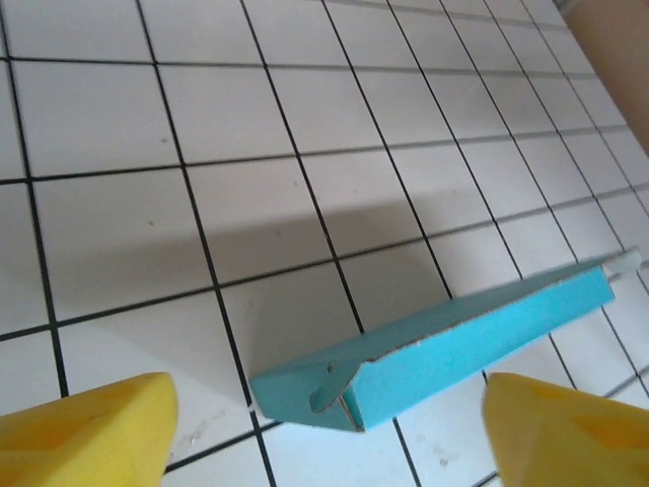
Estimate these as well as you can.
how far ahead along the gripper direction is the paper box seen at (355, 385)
Looks like 0.046 meters.
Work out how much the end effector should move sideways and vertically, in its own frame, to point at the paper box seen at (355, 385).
You'd move 0.011 meters right and 0.045 meters down.
